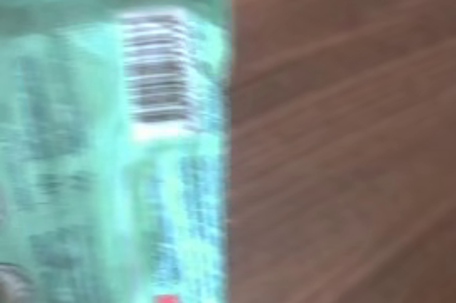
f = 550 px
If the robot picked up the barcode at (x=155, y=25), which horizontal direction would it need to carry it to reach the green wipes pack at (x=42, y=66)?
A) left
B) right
A) left
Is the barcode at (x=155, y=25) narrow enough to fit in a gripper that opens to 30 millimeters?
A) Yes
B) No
A) Yes
